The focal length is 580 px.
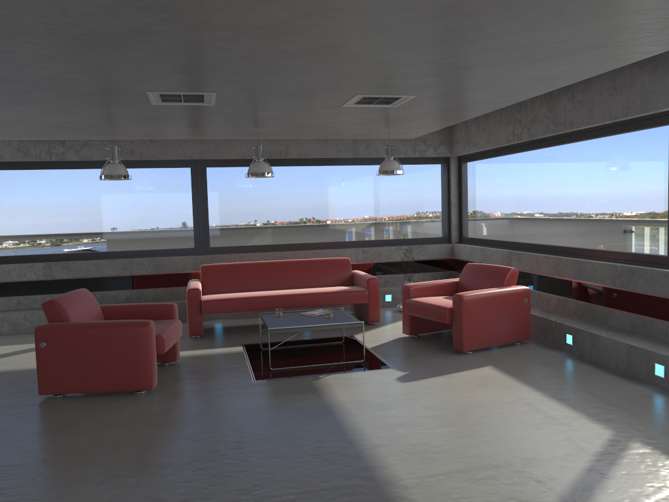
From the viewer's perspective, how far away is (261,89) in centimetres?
479

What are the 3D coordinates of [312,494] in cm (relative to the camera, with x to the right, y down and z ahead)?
(-13, 140, 334)

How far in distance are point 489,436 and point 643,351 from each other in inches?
81.2

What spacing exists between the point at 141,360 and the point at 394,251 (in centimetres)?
540

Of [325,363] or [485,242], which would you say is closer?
[325,363]

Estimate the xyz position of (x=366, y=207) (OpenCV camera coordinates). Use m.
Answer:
(0.53, -0.73, 9.76)

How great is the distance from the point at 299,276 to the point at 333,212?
1577 millimetres

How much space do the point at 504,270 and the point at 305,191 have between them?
3.83 meters

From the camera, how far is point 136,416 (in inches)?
186

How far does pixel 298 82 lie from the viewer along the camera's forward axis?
15.0 feet

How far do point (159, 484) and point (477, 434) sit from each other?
2.18 meters

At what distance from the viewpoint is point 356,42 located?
3.51 metres

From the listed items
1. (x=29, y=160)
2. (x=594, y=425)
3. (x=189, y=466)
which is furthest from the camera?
(x=29, y=160)

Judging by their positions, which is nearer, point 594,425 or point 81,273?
point 594,425

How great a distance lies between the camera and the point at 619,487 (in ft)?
10.9

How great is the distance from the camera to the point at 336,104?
18.4 ft

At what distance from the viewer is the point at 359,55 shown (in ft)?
12.6

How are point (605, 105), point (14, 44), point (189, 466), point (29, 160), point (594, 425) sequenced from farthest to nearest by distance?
point (29, 160), point (605, 105), point (594, 425), point (189, 466), point (14, 44)

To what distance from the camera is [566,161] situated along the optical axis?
23.4 feet

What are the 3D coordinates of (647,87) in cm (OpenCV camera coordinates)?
(299, -156, 554)

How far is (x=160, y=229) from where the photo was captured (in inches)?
356

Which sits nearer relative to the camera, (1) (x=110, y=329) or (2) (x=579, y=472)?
(2) (x=579, y=472)

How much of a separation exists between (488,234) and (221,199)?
168 inches
